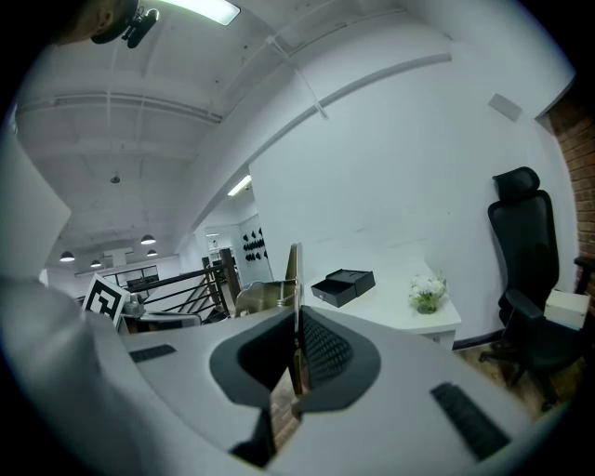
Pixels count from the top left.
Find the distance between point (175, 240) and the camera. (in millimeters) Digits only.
4798
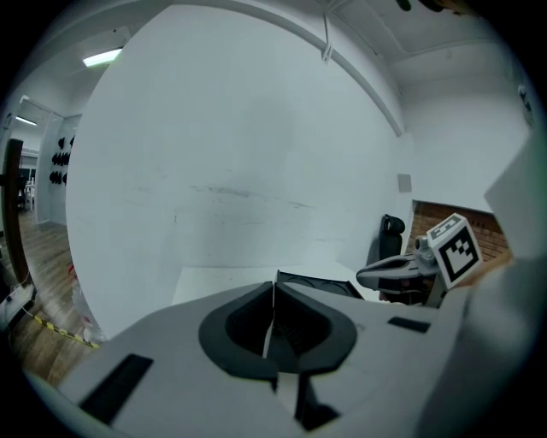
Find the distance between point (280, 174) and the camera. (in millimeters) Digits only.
487
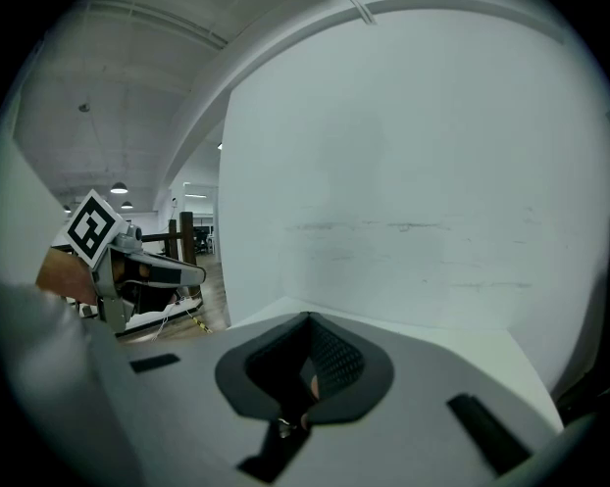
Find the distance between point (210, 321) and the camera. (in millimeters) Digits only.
1272
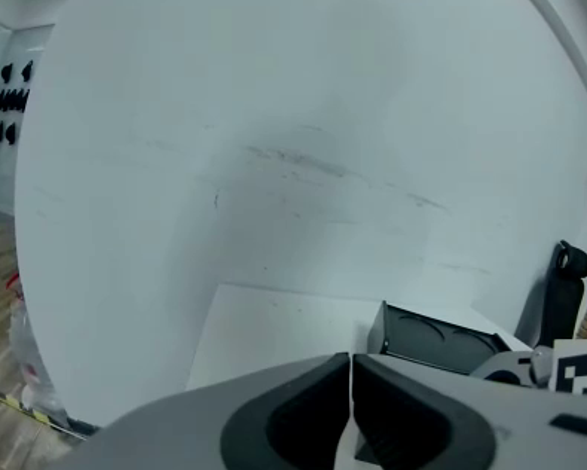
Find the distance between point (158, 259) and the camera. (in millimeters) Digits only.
461
